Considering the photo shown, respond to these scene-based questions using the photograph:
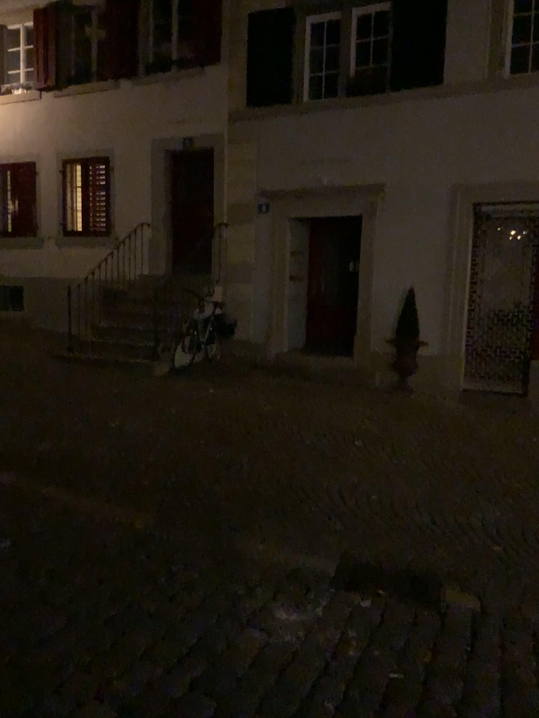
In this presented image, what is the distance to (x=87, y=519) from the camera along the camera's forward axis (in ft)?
11.7

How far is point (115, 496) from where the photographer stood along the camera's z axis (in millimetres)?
3957

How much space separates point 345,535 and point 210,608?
125cm

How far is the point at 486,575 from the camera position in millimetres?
3363

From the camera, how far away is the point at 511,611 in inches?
117

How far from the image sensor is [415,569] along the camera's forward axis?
3342mm

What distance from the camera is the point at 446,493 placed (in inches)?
181

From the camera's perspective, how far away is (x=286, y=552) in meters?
3.37

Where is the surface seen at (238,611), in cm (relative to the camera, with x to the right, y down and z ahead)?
(-13, 117, 269)

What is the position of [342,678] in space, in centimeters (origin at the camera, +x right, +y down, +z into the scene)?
(28, 125, 227)

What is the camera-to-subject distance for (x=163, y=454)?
4.96m

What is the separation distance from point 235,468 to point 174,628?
231cm

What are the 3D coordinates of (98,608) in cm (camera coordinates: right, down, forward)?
(-73, 111, 257)

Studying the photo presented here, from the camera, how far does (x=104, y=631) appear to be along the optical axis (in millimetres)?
2408

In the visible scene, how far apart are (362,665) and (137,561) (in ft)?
4.14
